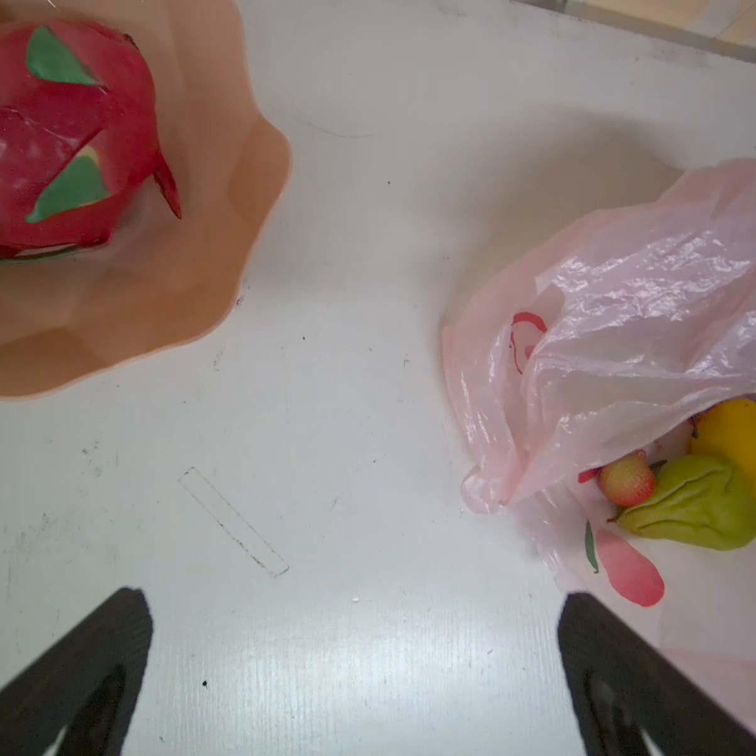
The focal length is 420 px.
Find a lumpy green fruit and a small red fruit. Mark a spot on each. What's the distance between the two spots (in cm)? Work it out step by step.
Lumpy green fruit: pixel (695, 504), depth: about 31.9 cm
Small red fruit: pixel (627, 481), depth: about 32.4 cm
Gap in the image plane: about 5.1 cm
Depth gap = 32.4 - 31.9 = 0.5 cm
Distance = sqrt(gap in the image plane^2 + depth gap^2) = sqrt(5.1^2 + 0.5^2) = 5.1 cm
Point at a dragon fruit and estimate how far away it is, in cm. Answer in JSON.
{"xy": [14, 143], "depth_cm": 18.1}
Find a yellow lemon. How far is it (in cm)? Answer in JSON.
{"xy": [746, 451], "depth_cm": 33.6}
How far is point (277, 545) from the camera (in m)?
0.280
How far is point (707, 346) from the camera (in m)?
0.233
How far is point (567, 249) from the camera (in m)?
0.246
